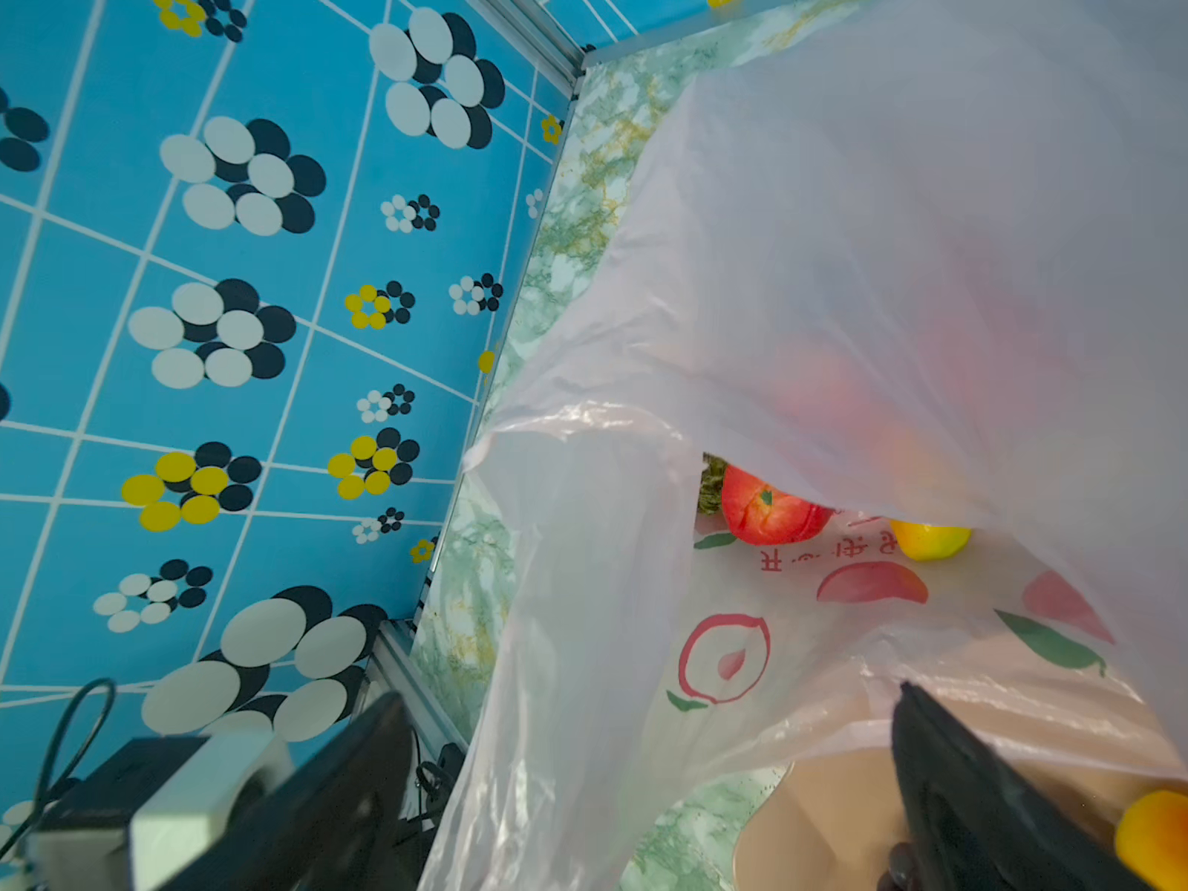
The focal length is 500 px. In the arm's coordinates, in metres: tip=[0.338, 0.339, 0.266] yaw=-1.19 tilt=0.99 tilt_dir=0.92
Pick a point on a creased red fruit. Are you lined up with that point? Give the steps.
Creased red fruit: at (769, 517)
Where the gripper would land if lowered vertically: (880, 658)
Offset right in the picture ≈ -0.051 m
Offset up in the picture ≈ 0.067 m
Picture right, in the arm's axes = (cos(yaw), sin(yaw)) = (cos(-1.19), sin(-1.19)) = (0.372, -0.928)
Picture up, in the arm's axes = (-sin(yaw), cos(yaw)) = (0.928, 0.372)
Move = offset right × picture right + offset up × picture up = -0.051 × (0.372, -0.928) + 0.067 × (0.928, 0.372) = (0.043, 0.072) m
Target = tip + move = (0.338, 0.339) + (0.043, 0.072) = (0.381, 0.411) m
Distance to move = √(0.043² + 0.072²) = 0.084 m
Lined up (within 0.02 m)? 0.084 ≥ 0.02, so no
